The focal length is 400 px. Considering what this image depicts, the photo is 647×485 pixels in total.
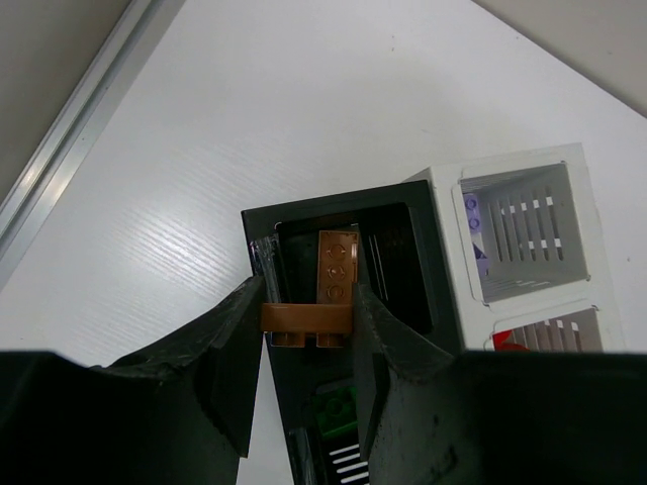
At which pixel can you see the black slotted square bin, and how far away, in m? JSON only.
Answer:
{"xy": [430, 274], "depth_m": 0.226}

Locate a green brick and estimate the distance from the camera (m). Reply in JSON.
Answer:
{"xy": [334, 410], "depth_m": 0.291}

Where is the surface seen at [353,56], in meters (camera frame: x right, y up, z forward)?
(0.027, 0.174, 0.361)

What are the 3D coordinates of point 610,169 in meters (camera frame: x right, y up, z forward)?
(0.293, 0.079, 0.401)

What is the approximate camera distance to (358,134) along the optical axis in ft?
1.17

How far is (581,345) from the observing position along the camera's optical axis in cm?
25.9

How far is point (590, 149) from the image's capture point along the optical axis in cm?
39.8

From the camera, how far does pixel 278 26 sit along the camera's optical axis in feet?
1.15

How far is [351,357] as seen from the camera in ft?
0.70

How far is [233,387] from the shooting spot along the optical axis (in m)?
0.10

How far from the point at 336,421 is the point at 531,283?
170 mm

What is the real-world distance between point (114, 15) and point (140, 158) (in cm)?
13.4

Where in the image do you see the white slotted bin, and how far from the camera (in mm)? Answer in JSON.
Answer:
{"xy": [511, 164], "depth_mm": 239}

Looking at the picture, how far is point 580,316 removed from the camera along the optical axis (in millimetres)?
255

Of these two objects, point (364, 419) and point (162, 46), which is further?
point (162, 46)

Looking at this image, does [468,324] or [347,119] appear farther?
[347,119]

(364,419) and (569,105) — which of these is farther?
(569,105)

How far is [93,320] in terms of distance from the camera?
0.31m

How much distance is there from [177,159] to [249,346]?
257 millimetres

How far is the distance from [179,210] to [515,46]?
0.36 m

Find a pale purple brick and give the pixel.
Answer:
(474, 214)

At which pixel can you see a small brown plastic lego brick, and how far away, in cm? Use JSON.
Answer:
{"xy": [303, 322], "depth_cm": 13.7}
